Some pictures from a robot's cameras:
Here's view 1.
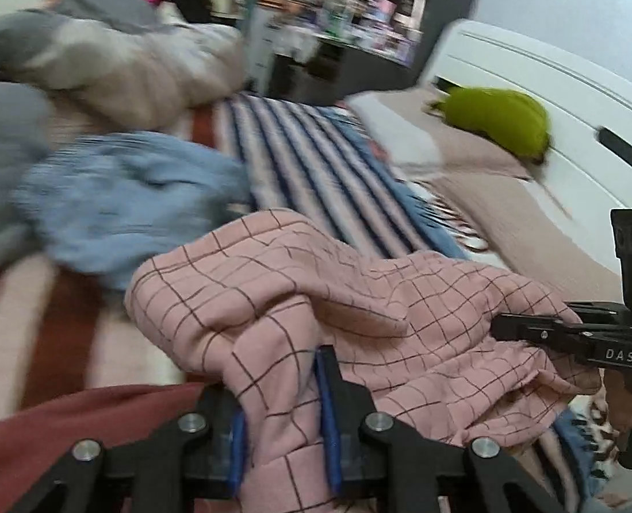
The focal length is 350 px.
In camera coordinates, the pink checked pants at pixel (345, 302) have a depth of 15 cm.
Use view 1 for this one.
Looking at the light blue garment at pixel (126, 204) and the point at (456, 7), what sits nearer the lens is the light blue garment at pixel (126, 204).
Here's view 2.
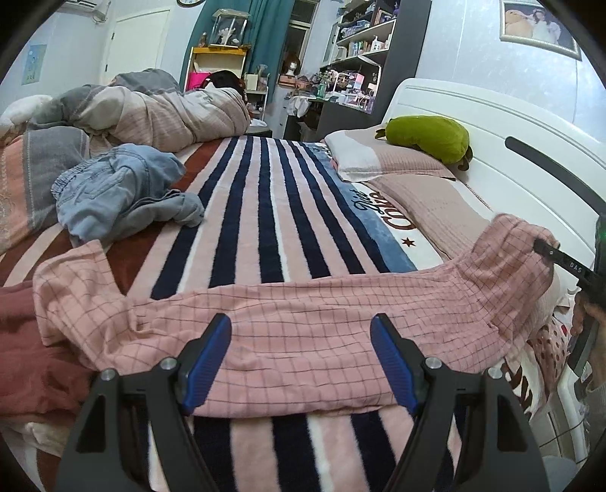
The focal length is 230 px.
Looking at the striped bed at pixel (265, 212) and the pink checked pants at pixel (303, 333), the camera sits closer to the pink checked pants.
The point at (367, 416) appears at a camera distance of 18 cm.
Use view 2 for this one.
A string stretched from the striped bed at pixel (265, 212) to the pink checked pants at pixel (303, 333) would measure 30 cm.
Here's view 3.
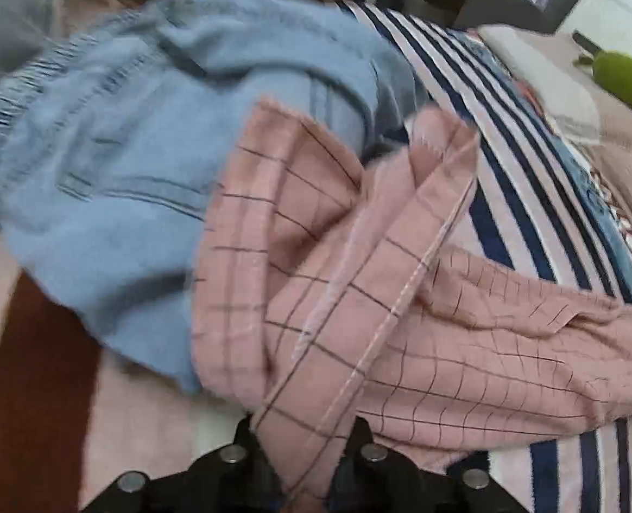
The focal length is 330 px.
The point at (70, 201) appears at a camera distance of 13 cm.
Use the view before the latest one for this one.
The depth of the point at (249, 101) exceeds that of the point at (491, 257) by 188 cm.
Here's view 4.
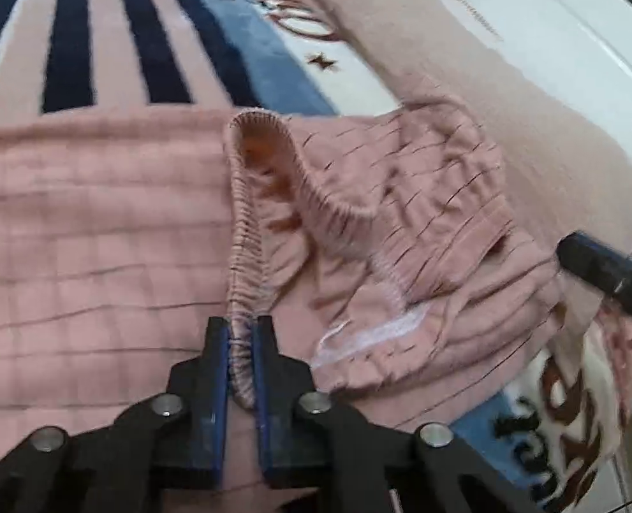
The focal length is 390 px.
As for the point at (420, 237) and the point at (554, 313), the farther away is the point at (554, 313).
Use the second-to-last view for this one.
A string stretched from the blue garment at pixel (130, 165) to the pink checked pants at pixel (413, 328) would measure 15 cm.
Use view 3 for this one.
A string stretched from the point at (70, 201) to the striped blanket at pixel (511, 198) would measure 38 cm.
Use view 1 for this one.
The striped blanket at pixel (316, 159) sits 84 cm from the camera.
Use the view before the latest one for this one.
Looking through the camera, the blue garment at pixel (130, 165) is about 12 cm away.
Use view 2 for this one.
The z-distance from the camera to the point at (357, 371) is 19 cm.
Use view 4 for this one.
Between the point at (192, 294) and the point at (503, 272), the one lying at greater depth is the point at (503, 272).
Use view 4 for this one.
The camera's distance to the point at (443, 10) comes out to 51 cm.
